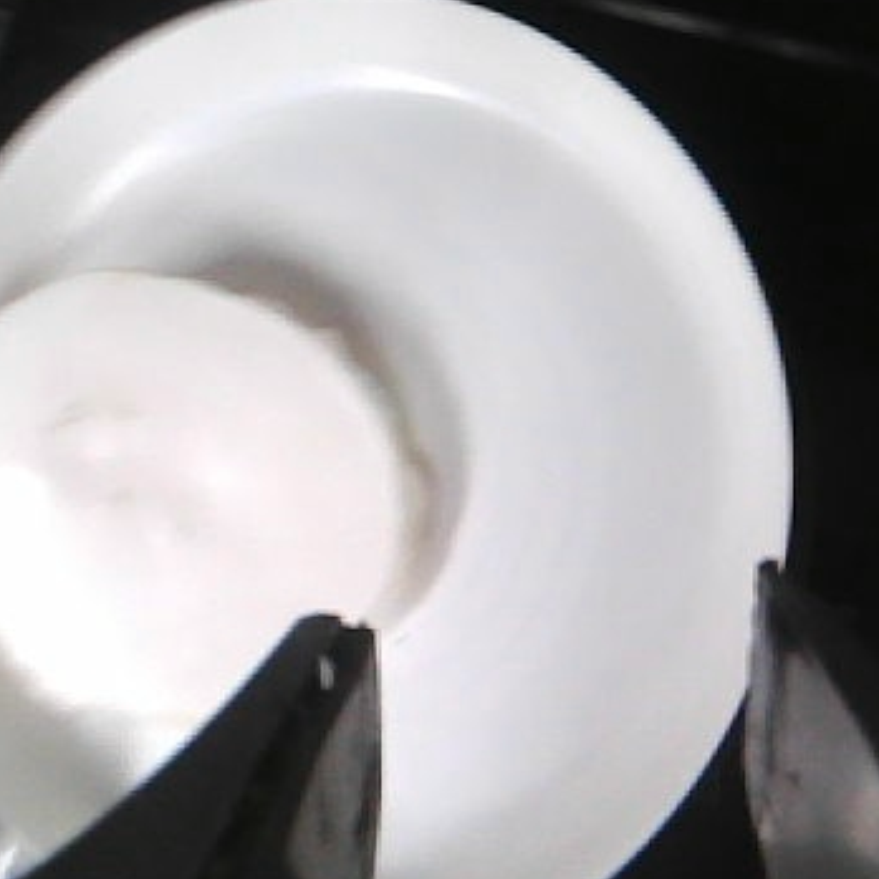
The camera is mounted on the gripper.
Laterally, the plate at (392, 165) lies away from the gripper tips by 3.3 centimeters left.
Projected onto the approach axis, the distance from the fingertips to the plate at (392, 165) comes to 15.5 centimeters.
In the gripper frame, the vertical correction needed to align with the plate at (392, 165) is 1.8 centimeters up.
